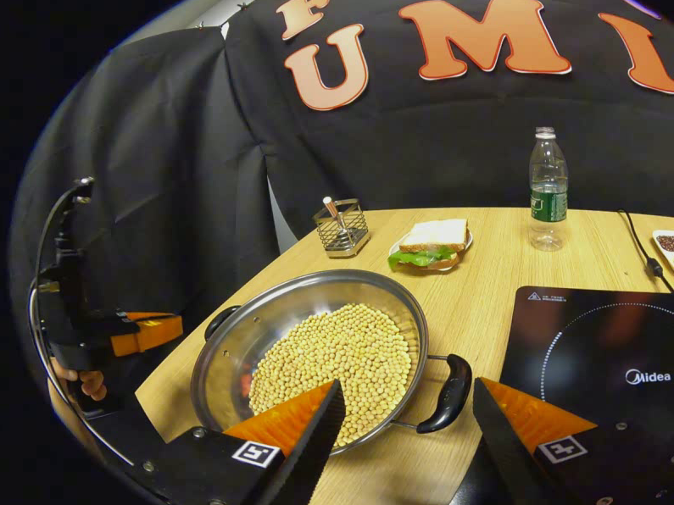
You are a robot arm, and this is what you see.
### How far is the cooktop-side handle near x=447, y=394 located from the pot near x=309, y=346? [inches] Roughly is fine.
8

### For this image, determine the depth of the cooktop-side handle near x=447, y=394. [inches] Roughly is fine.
6

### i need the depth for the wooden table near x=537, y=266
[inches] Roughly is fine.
13

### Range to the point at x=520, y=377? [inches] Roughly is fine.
6

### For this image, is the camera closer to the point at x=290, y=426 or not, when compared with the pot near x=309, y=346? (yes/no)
Yes.

